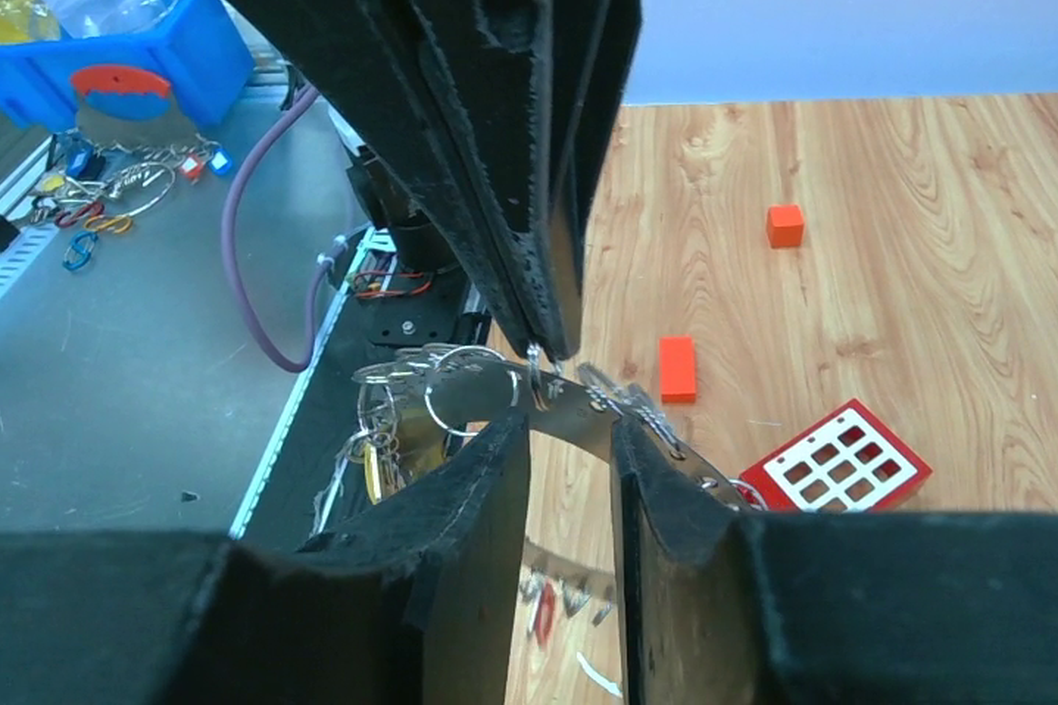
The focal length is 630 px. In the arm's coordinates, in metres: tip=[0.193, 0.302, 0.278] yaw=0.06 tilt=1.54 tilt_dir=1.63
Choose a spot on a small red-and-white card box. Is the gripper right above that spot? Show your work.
Small red-and-white card box: at (845, 468)
Spot straight below the gripper: (612, 666)
Gap right in the picture ≈ 0.143 m
Gap up in the picture ≈ 0.099 m
Picture right, in the arm's axes = (cos(yaw), sin(yaw)) = (cos(0.06), sin(0.06)) = (0.998, 0.060)
Picture up, in the arm's axes = (-sin(yaw), cos(yaw)) = (-0.060, 0.998)
Move = gap right · picture right + gap up · picture up = 0.143 · (0.998, 0.060) + 0.099 · (-0.060, 0.998) = (0.137, 0.107) m
Target = tip + move = (0.193, 0.302) + (0.137, 0.107) = (0.330, 0.409) m
Length of the move = √(0.137² + 0.107²) = 0.174 m
Lined up (within 0.02 m)? 0.174 ≥ 0.02, so no
